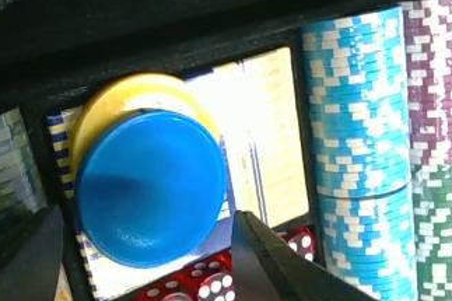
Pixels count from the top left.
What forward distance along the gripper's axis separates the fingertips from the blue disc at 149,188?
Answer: 18 millimeters
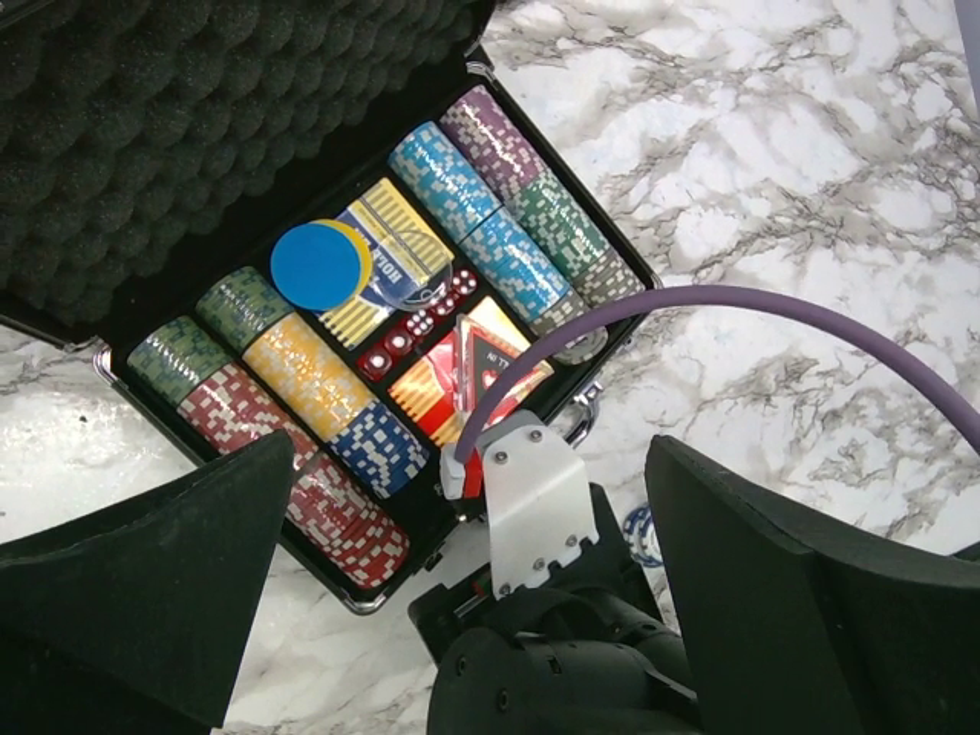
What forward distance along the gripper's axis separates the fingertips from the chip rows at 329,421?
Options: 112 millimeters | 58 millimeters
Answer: 112 millimeters
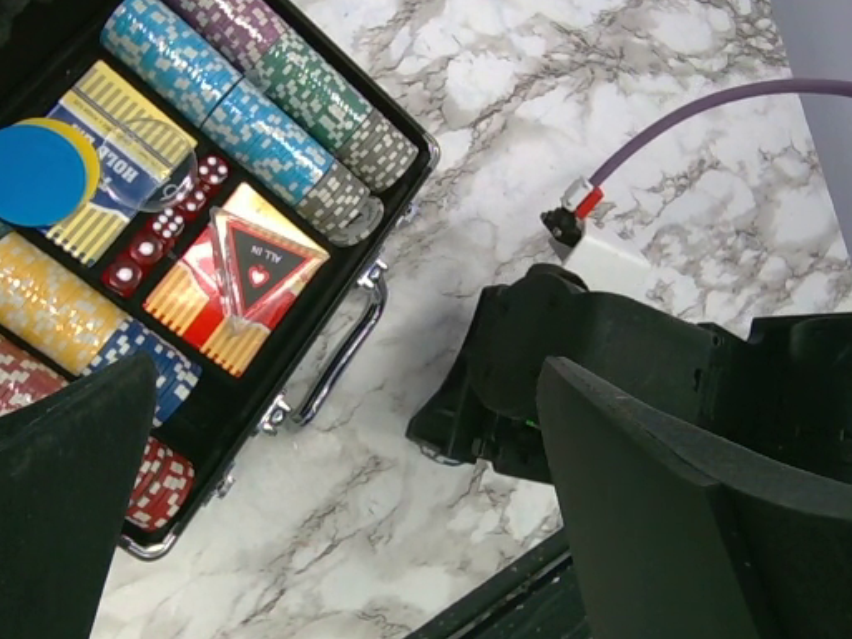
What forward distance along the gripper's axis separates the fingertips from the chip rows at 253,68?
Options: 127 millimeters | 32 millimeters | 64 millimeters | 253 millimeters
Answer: 253 millimeters
